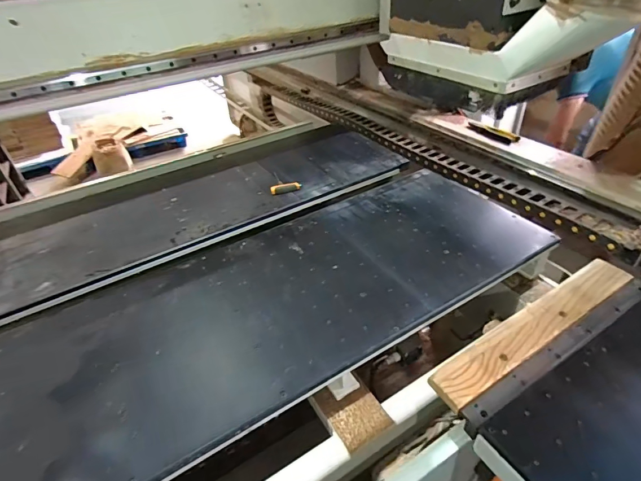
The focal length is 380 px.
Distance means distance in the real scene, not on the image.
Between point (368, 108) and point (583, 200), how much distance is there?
0.99 m

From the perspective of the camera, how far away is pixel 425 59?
3.419ft

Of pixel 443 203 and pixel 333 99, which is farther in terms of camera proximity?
pixel 333 99

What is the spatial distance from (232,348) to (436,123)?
1.18 meters

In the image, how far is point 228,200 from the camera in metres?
1.09

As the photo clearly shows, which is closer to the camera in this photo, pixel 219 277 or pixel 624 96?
pixel 219 277

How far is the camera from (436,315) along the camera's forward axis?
0.73m

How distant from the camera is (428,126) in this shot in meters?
1.47

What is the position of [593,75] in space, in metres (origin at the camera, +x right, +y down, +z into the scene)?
(1.060, -0.641, 1.482)

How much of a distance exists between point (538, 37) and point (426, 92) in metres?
0.36

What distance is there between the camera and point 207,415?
0.61 meters

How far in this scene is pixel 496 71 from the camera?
88.6 centimetres

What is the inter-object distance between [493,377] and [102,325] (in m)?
0.71

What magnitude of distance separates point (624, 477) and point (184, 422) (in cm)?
62.2

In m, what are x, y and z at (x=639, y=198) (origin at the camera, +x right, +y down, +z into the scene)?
(0.833, -0.110, 0.997)

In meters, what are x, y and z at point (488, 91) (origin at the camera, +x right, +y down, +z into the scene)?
(0.407, -0.361, 0.923)

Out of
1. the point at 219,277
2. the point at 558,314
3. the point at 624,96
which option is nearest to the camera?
the point at 558,314

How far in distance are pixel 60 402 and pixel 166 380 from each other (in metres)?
0.16

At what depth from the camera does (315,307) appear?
0.76 m

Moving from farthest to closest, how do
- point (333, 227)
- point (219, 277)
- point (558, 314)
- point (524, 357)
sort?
point (333, 227), point (219, 277), point (558, 314), point (524, 357)

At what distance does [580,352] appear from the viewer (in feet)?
2.13

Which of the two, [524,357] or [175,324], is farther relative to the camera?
[175,324]

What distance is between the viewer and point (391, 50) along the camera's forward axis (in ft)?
3.70
